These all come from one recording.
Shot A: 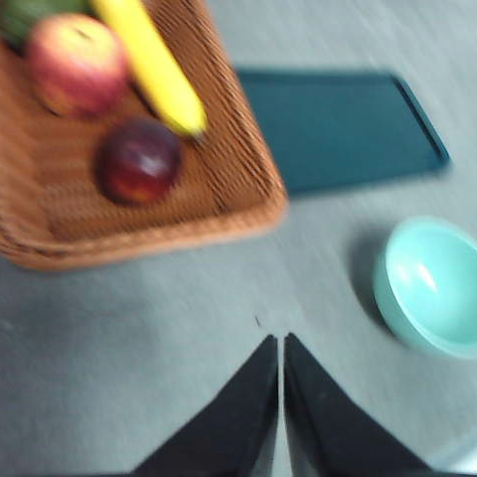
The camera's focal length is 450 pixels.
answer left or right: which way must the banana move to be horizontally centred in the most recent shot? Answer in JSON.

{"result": "right"}

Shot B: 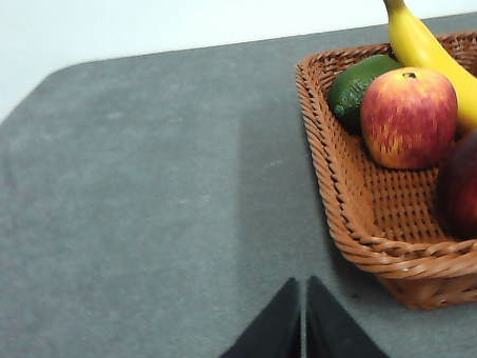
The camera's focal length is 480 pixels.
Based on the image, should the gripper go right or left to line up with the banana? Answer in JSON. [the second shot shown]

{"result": "right"}

